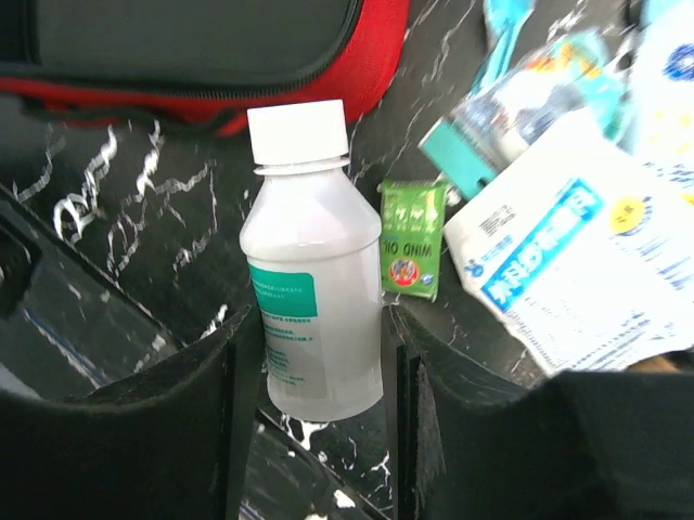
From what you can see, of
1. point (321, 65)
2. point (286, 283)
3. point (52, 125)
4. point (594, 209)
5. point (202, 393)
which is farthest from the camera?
point (52, 125)

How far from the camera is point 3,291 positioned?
32.7 cm

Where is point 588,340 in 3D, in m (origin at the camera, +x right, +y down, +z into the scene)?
(0.114, 0.036, 0.200)

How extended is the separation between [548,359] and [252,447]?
0.20 metres

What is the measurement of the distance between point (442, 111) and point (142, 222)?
0.20 meters

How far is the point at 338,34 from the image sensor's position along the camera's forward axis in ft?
0.49

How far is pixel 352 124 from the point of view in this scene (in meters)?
0.24

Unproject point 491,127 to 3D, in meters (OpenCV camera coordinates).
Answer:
(0.069, -0.066, 0.204)

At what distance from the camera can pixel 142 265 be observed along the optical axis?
0.29m

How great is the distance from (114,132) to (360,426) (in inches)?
9.77

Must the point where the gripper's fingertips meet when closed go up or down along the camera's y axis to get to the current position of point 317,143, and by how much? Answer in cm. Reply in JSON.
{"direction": "up", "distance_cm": 5.0}

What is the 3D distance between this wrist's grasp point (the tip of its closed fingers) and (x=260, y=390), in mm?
157

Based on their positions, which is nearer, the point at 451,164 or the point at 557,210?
the point at 557,210

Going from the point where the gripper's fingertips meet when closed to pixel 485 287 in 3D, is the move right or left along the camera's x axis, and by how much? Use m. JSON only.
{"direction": "right", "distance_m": 0.077}

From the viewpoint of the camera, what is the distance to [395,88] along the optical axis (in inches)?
8.96

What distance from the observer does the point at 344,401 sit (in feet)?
0.45

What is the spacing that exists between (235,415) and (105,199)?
246 millimetres

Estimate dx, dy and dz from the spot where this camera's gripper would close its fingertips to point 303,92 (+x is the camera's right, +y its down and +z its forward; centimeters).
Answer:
(-0.9, -8.3, 1.5)

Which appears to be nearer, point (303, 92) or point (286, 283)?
point (286, 283)

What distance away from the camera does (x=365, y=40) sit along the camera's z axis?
163mm

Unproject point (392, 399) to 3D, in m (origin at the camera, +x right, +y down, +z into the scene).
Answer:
(0.013, 0.041, 0.128)

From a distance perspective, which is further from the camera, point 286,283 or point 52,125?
point 52,125

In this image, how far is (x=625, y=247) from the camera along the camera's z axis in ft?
0.60

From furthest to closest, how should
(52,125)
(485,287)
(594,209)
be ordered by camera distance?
1. (52,125)
2. (485,287)
3. (594,209)

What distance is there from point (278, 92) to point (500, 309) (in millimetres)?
145

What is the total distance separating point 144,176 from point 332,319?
212mm

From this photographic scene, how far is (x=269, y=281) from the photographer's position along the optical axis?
12.5 centimetres
